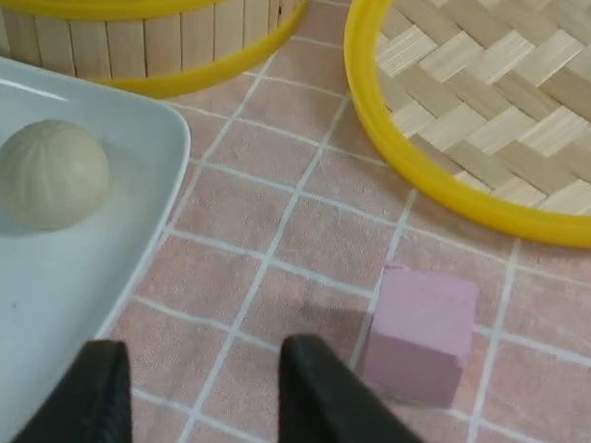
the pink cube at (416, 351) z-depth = 31.2 cm
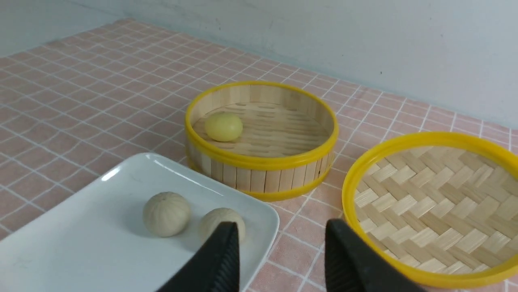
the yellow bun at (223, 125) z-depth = 52.1 cm
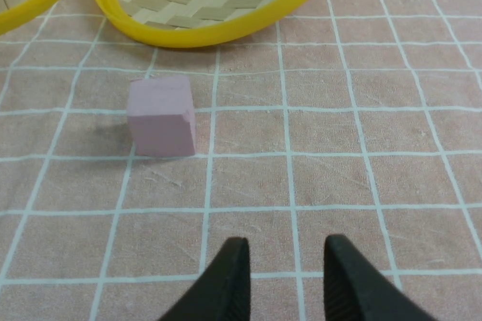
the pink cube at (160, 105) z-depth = 24.4 cm
